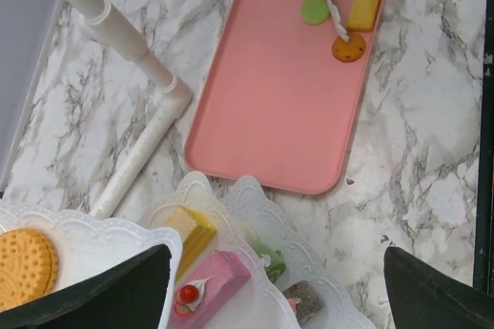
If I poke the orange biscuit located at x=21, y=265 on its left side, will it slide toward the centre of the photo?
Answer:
yes
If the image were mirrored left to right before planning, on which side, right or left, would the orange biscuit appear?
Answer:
right
